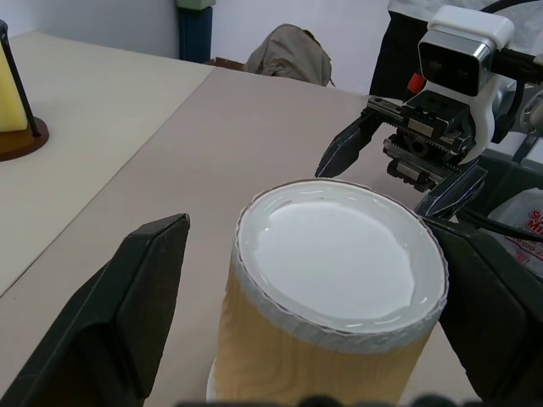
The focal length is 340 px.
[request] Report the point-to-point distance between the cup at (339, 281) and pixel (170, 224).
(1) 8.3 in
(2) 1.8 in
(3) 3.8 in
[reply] 2
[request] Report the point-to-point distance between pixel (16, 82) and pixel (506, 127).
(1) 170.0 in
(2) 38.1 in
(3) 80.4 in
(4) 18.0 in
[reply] 4
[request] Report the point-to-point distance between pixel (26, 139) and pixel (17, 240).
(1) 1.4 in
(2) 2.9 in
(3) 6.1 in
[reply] 3
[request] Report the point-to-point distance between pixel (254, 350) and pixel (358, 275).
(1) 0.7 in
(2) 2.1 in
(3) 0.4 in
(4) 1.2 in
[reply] 4
